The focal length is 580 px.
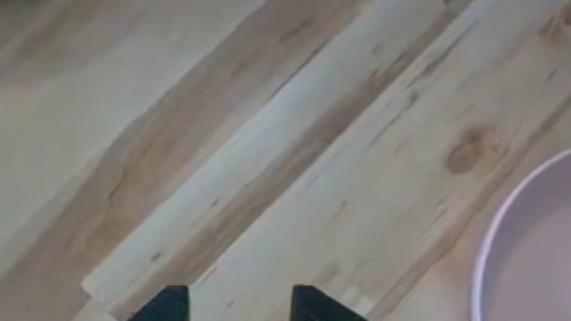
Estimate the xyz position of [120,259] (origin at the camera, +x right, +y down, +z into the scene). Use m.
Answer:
(-0.090, 0.054, 0.305)

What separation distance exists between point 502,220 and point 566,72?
121 millimetres

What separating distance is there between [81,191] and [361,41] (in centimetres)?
19.0

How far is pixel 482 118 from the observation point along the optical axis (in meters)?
0.391

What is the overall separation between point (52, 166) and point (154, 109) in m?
0.065

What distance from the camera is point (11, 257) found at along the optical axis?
0.286 m

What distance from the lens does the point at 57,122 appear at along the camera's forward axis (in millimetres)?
303

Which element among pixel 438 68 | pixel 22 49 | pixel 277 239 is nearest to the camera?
pixel 22 49

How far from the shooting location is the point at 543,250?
0.390 meters

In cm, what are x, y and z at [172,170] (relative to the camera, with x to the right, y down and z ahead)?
(-6.4, 0.5, 32.1)

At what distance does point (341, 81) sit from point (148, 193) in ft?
0.441

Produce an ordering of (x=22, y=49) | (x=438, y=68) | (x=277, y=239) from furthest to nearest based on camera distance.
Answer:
(x=438, y=68) → (x=277, y=239) → (x=22, y=49)

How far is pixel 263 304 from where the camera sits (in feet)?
1.079

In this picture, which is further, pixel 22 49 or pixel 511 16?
pixel 511 16

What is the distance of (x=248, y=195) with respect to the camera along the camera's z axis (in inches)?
13.14

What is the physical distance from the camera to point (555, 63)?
414mm

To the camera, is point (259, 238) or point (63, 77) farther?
point (259, 238)

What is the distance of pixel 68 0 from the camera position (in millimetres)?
312

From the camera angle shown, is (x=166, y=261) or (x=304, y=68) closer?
(x=166, y=261)

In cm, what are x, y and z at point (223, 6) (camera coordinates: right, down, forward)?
(-3.7, -8.9, 34.2)

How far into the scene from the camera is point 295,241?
34.0 centimetres

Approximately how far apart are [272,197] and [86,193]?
10.6 cm

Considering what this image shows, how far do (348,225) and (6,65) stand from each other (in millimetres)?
215
